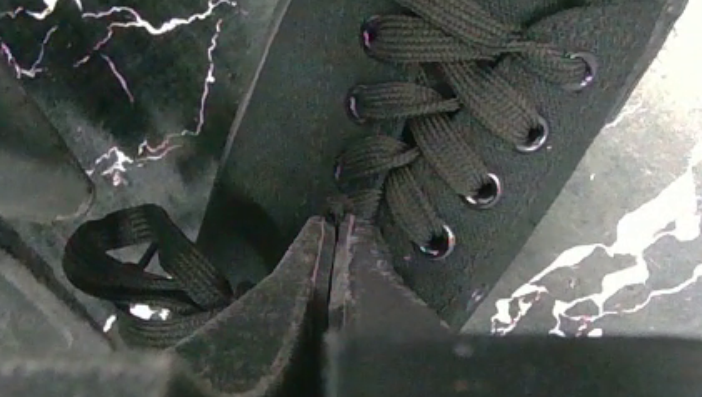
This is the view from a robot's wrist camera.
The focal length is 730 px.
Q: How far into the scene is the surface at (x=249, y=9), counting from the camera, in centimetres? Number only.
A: 20.8
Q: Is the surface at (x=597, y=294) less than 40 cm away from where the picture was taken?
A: Yes.
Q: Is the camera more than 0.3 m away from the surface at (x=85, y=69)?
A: No.
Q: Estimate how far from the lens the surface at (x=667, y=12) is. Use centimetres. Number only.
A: 15.6
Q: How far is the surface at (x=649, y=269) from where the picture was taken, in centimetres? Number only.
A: 21.1
